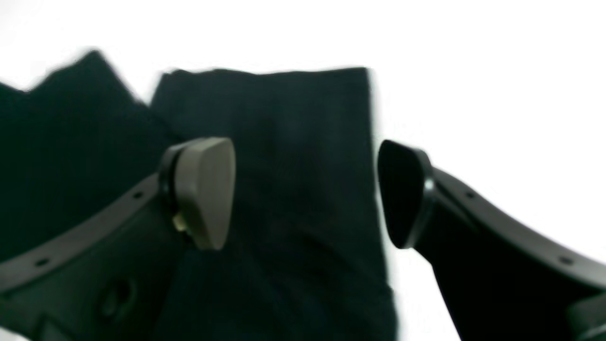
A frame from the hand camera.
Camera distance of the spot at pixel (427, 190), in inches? 2.9 inches.
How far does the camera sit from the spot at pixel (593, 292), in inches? 1.7 inches.
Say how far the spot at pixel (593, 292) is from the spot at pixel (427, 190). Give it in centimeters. 3.7 centimeters.
